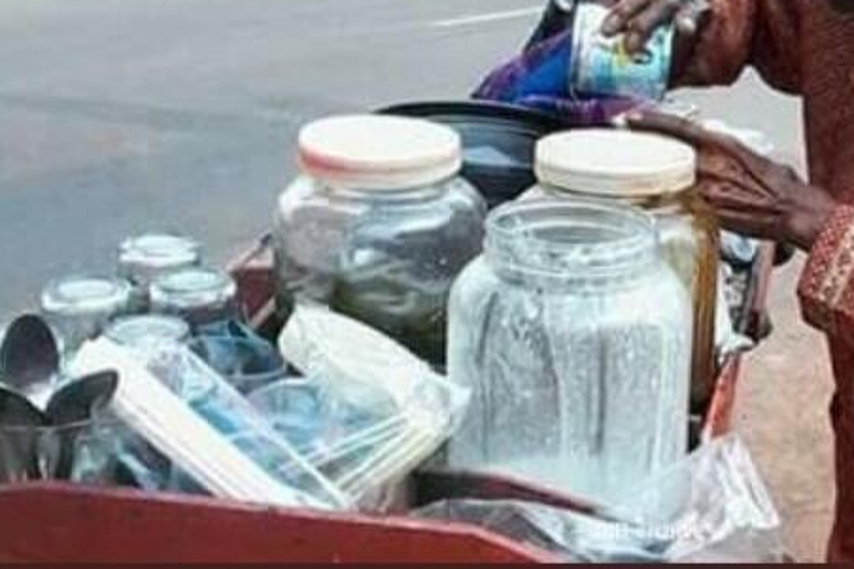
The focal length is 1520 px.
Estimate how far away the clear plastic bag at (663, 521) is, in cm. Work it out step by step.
Opposite edges: (415, 512), (778, 512)
Actual size across the line of sight ~ 26.1 cm
Apparent size = 778 - 415 = 363 px
Distance from the camera = focal length * actual size / apparent size = 1520 * 26.1 / 363 = 109.3 cm
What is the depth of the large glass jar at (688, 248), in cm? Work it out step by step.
Opposite edges: (535, 142), (715, 374)
Actual size across the line of sight ~ 24.8 cm
Apparent size = sqrt((715 - 535)**2 + (374 - 142)**2) = 294 px
Distance from the camera = focal length * actual size / apparent size = 1520 * 24.8 / 294 = 128.2 cm
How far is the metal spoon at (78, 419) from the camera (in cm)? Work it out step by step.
Opposite edges: (112, 368), (53, 478)
Actual size across the line of sight ~ 8.5 cm
Apparent size = sqrt((112 - 53)**2 + (478 - 368)**2) = 125 px
Distance from the camera = focal length * actual size / apparent size = 1520 * 8.5 / 125 = 103.4 cm
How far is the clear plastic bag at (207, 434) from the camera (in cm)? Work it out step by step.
Opposite edges: (70, 359), (348, 507)
Actual size across the line of sight ~ 21.4 cm
Apparent size = sqrt((348 - 70)**2 + (507 - 359)**2) = 315 px
Distance from the camera = focal length * actual size / apparent size = 1520 * 21.4 / 315 = 103.3 cm
